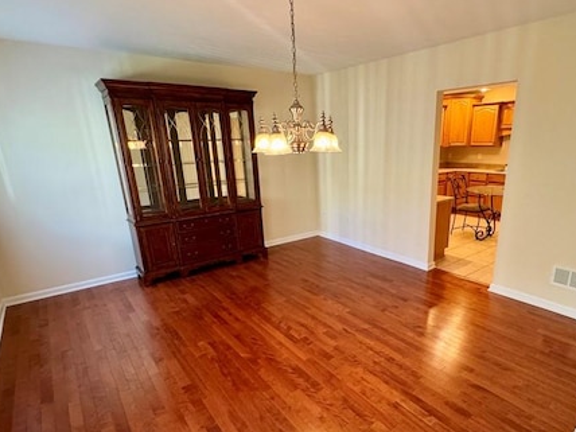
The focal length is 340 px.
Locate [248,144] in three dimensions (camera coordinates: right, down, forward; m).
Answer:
(-0.45, -0.87, 4.58)

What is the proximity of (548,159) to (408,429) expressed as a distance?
2.55m

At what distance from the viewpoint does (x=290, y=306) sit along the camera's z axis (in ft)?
11.1

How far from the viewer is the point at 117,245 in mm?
4360

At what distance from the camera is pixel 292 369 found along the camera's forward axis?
7.88 ft

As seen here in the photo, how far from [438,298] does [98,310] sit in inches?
133

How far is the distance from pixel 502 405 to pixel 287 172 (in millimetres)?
4235

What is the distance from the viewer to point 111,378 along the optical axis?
98.8 inches

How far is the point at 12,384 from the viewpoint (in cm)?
258

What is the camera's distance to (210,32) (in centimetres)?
337

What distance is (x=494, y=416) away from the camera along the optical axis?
176cm

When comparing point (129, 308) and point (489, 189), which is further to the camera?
point (489, 189)

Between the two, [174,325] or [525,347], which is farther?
[174,325]

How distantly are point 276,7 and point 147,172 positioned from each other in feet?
7.36

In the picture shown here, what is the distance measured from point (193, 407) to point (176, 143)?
288 cm

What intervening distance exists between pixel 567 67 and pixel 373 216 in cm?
268

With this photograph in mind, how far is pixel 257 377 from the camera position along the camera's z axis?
2.36 metres

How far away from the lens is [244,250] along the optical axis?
15.3 ft

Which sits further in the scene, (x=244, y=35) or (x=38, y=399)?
(x=244, y=35)

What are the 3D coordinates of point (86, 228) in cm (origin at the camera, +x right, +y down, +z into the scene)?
(-217, 17, 419)

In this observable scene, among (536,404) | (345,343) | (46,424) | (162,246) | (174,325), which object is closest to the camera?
(536,404)

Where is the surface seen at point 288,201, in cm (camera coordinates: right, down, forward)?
(6, -20, 554)

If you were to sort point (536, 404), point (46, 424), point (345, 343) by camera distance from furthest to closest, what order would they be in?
1. point (345, 343)
2. point (46, 424)
3. point (536, 404)
